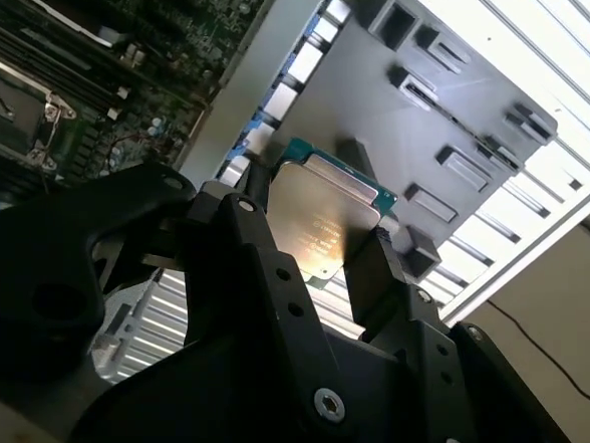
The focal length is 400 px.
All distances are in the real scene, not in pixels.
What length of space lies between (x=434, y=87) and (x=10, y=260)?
34.8 cm

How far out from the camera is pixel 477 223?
1.397ft

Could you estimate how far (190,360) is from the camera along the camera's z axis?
6.9 cm

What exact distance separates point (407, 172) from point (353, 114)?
0.264 feet

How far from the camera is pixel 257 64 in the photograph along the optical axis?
177 millimetres

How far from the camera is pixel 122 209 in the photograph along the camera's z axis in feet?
0.290

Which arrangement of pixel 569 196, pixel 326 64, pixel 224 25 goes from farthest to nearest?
pixel 569 196 > pixel 326 64 > pixel 224 25

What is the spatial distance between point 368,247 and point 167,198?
7.4cm

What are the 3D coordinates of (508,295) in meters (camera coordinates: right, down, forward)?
(0.847, 0.295, 1.546)

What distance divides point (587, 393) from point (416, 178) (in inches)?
86.23

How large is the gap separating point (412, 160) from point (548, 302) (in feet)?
5.060

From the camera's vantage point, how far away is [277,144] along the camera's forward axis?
1.222 ft

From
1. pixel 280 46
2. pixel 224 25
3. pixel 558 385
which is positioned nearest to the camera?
pixel 280 46

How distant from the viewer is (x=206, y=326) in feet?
0.296

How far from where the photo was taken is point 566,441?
0.273 ft

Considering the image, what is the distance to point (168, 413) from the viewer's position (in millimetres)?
59

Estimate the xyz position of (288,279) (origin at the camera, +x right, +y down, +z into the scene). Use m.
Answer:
(-0.001, 0.013, 0.086)

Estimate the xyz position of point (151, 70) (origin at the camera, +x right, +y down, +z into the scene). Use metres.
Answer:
(-0.096, -0.101, 0.268)

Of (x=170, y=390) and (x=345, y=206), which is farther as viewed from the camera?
(x=345, y=206)

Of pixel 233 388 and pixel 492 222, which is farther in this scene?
pixel 492 222

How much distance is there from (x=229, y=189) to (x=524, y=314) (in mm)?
1806

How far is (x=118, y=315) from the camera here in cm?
27.9
